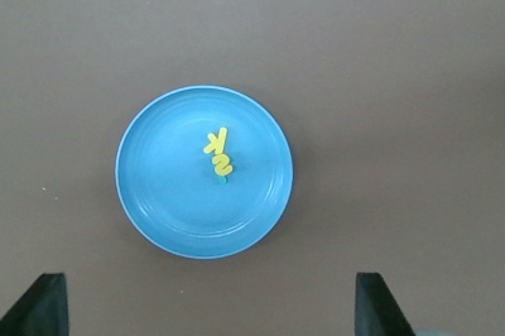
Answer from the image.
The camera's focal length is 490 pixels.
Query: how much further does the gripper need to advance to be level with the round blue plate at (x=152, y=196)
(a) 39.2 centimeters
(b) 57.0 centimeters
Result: a
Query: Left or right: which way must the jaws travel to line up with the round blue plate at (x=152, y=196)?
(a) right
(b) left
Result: b
